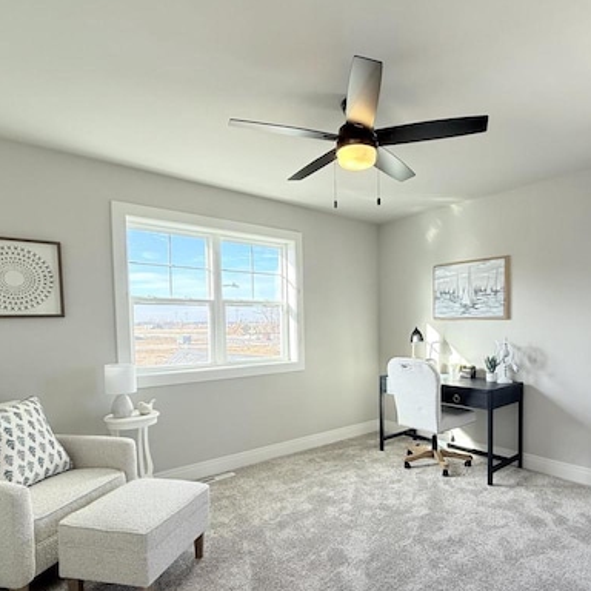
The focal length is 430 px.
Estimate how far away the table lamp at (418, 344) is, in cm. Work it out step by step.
Opposite edges: (416, 326), (419, 358)
Real size ≈ 33.9 cm
Apparent size = √((419 - 416)² + (358 - 326)²) = 32 px
Depth = focal length · real size / apparent size = 430 · 33.9 / 32 = 455.5 cm
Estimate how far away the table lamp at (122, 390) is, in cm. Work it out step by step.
Opposite edges: (119, 363), (121, 418)
Real size ≈ 36.6 cm
Apparent size = √((121 - 119)² + (418 - 363)²) = 55 px
Depth = focal length · real size / apparent size = 430 · 36.6 / 55 = 286.1 cm
